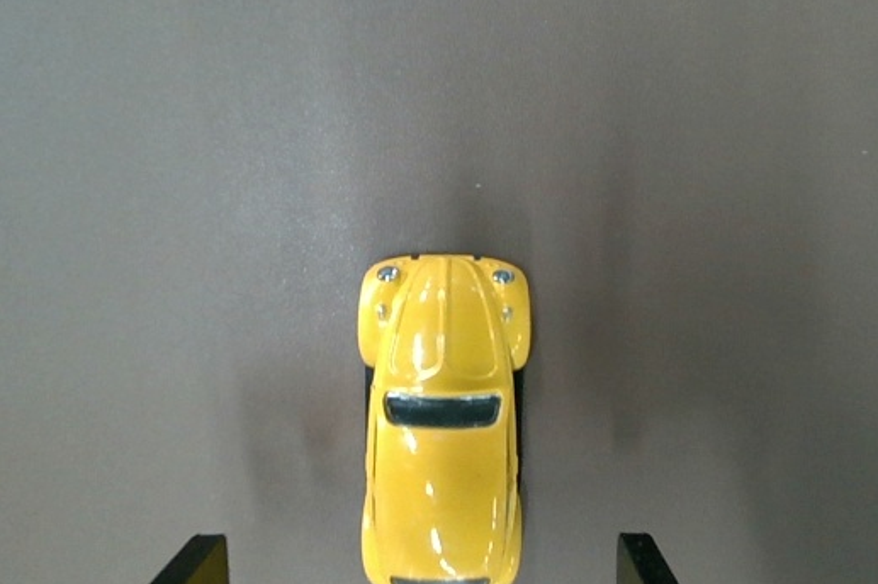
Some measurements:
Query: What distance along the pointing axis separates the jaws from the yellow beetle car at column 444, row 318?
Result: 0.5 in
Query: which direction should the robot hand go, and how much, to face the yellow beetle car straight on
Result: 0.2 in to the right and 2.2 in up
